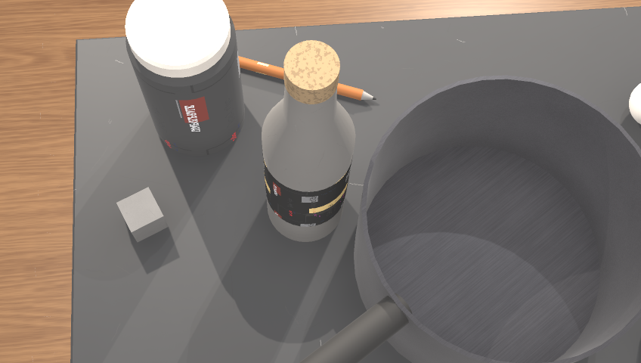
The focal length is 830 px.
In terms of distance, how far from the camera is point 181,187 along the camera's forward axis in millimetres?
662

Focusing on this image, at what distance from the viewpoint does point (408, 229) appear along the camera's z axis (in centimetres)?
65.2

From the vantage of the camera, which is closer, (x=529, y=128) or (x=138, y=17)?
(x=138, y=17)

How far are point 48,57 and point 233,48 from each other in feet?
3.95

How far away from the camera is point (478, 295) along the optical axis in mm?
635

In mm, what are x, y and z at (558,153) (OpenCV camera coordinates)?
(183, -21, 641)

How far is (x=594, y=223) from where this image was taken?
0.65 m

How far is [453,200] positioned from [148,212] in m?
0.24

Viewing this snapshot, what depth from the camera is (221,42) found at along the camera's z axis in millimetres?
543

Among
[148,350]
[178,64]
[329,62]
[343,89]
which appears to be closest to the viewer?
[329,62]

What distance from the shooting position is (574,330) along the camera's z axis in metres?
0.63

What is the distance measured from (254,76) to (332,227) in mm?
150

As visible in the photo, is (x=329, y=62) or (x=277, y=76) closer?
(x=329, y=62)

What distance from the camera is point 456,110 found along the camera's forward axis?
0.61 metres

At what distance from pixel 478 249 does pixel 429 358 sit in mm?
116

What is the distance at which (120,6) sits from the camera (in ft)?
5.59

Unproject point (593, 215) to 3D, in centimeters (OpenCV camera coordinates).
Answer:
(21.2, 2.6, 64.7)
